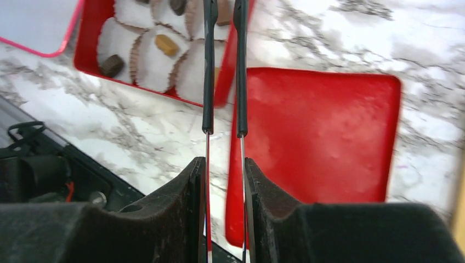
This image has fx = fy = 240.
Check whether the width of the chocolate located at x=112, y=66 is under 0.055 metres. yes
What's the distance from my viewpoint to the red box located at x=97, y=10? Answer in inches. 12.4
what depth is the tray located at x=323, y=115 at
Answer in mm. 305
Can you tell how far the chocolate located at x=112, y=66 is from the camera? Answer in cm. 33.6
